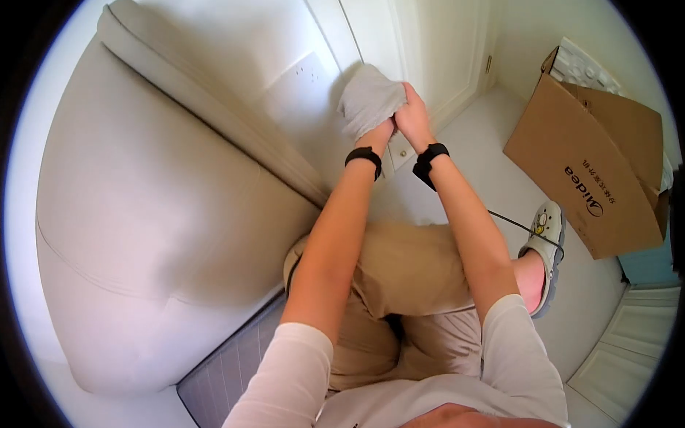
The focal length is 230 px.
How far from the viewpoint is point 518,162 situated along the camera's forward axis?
79.1 centimetres

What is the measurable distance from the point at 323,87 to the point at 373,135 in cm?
18.6

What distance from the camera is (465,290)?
13.33 inches

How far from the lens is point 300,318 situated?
0.246m

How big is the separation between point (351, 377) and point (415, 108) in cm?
56.4

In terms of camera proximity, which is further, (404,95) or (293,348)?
(404,95)

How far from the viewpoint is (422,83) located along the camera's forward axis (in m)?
0.655

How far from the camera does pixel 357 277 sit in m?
0.345

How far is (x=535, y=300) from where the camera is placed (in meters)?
0.305

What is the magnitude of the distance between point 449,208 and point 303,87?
1.249 ft

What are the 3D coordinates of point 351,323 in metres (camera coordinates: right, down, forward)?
(0.018, 0.221, 0.415)

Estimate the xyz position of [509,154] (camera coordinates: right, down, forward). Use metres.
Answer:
(0.786, -0.289, 0.814)

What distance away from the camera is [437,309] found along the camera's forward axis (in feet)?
1.137

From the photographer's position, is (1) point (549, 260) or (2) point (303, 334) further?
(1) point (549, 260)

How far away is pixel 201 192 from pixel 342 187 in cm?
20.9

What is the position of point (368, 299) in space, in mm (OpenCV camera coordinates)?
(42, 139, 344)

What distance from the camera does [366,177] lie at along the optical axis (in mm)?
366

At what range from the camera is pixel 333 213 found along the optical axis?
32.7 cm

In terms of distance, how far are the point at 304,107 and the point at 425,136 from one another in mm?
276

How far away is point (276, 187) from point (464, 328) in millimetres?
446
